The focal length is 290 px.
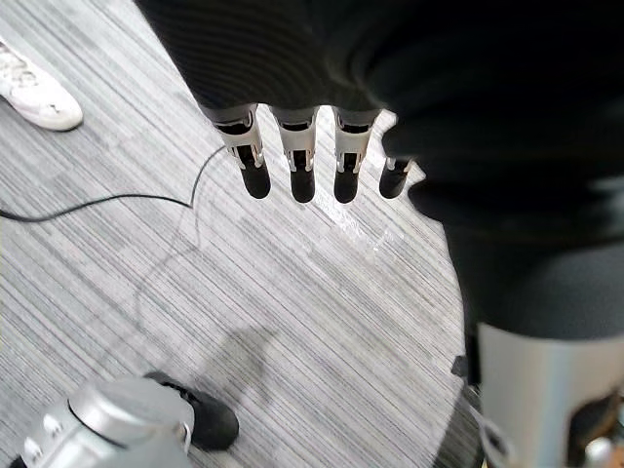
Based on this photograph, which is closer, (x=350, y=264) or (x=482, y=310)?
(x=482, y=310)

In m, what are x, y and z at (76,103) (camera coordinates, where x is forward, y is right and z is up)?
(0.583, -0.488, 0.280)

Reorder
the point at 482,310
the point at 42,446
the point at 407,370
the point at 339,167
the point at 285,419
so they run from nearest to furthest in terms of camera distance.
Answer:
the point at 482,310
the point at 339,167
the point at 42,446
the point at 285,419
the point at 407,370

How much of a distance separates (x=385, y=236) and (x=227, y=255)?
417 millimetres

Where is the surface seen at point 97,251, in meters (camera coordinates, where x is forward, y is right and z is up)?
(0.524, -0.397, -0.013)

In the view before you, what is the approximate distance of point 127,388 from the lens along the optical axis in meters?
0.28

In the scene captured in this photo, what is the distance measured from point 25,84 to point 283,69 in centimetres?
72.9

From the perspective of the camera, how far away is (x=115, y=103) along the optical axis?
64.6 cm

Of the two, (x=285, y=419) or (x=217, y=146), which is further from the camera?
(x=217, y=146)

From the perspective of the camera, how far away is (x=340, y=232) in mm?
742

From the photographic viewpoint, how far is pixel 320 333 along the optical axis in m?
0.62

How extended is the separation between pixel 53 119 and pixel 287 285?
1.828 feet

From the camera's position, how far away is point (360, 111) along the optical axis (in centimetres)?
10.5

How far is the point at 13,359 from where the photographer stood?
428 mm

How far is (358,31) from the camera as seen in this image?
55mm

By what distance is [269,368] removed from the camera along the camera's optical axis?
0.55 metres

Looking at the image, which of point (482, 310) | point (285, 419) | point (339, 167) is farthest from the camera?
point (285, 419)

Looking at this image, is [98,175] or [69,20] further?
[69,20]

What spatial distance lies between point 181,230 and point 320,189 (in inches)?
13.87

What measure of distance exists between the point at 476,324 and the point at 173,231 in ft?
2.02

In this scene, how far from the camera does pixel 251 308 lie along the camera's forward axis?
22.97 inches

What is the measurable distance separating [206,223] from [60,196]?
0.25 meters

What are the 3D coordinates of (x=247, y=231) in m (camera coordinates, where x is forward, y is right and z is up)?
(0.644, -0.161, 0.027)
